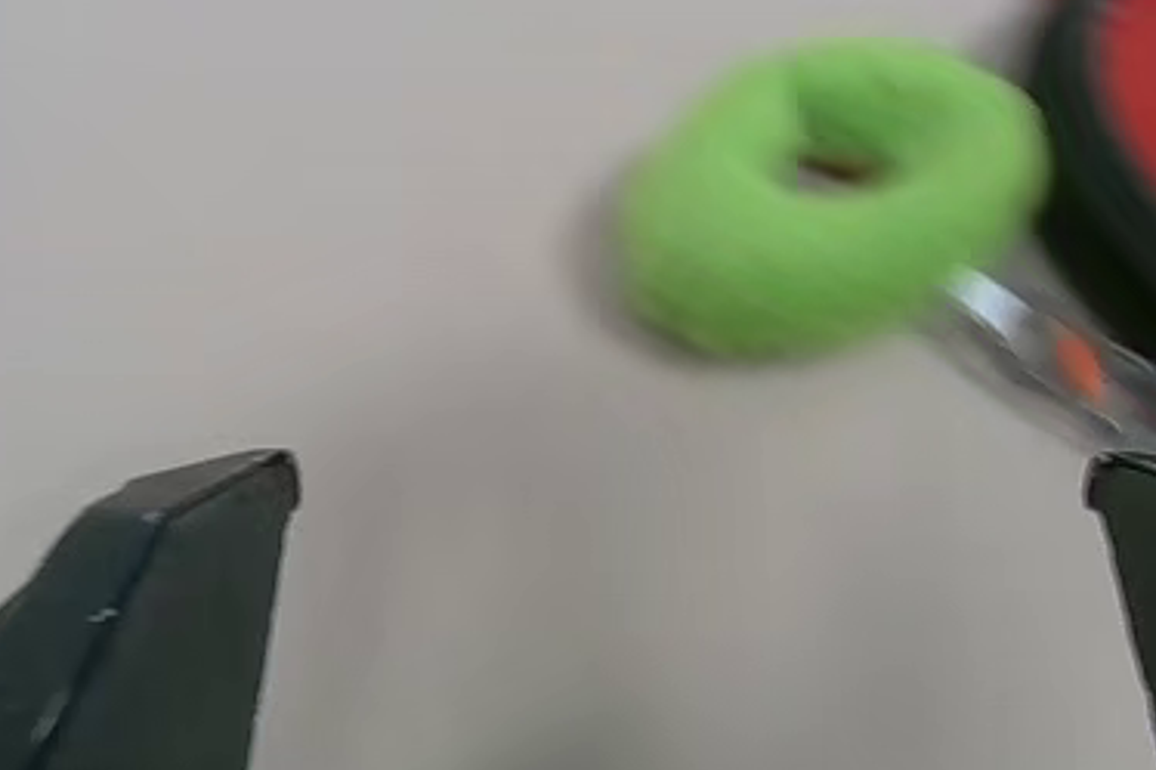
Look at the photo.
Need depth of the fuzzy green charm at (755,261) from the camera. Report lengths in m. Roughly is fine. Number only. 0.19
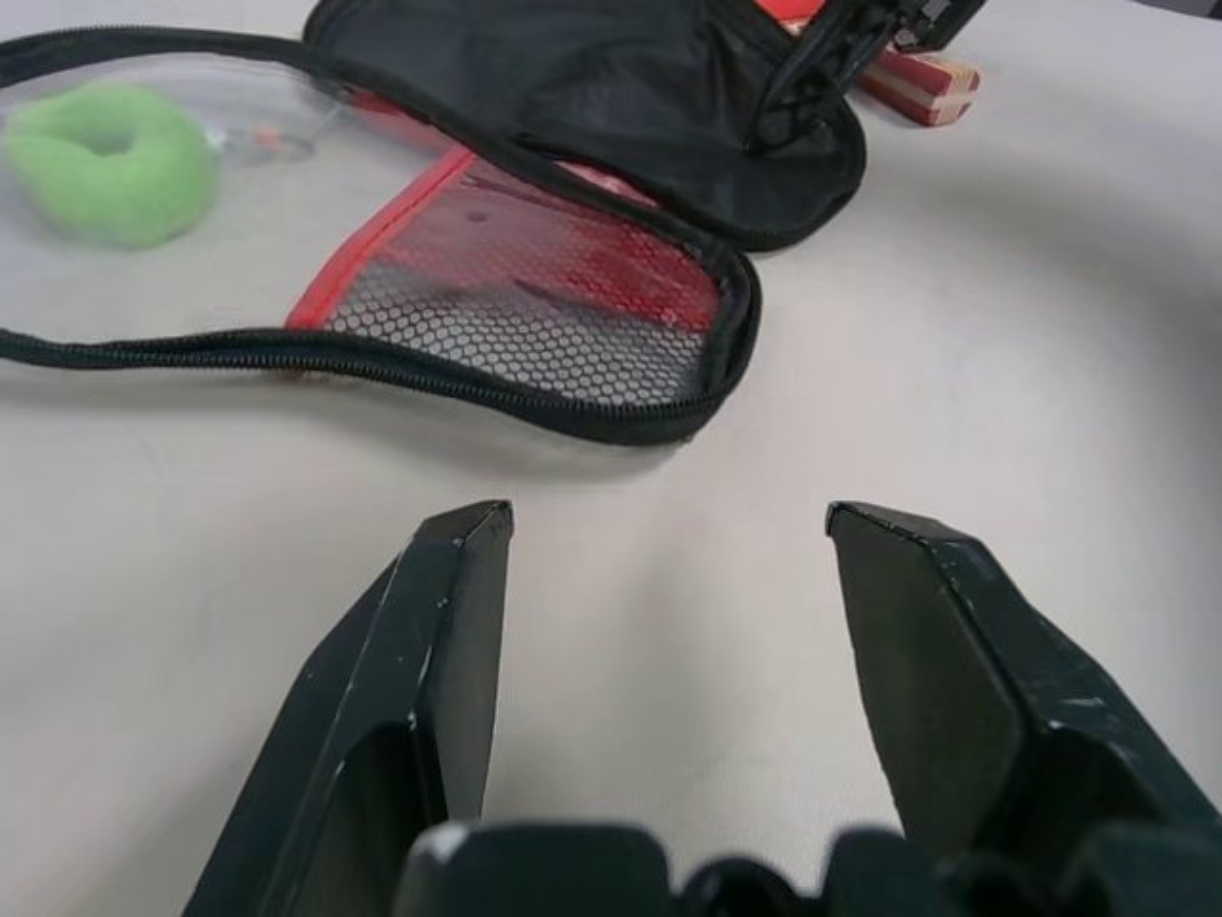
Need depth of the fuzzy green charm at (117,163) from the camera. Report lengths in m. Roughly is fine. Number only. 0.23
